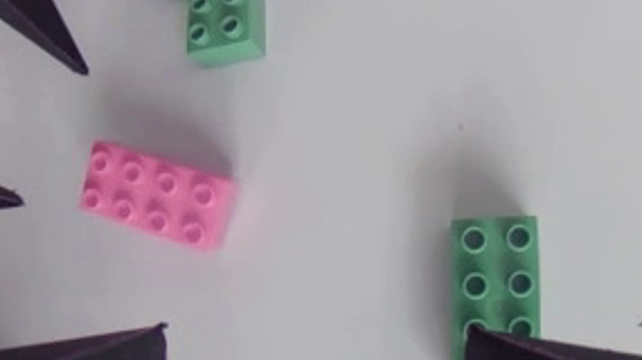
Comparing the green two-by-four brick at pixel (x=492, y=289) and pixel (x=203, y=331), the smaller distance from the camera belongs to the green two-by-four brick at pixel (x=492, y=289).
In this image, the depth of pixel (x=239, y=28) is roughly 8.3in.
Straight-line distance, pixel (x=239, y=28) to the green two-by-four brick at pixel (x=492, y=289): 5.7in.
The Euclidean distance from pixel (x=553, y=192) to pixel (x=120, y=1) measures 9.5in.
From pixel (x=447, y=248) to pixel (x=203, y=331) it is 4.3in.
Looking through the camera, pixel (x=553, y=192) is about 7.3in away.
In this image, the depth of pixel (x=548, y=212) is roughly 7.3in.
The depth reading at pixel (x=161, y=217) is 8.1in.
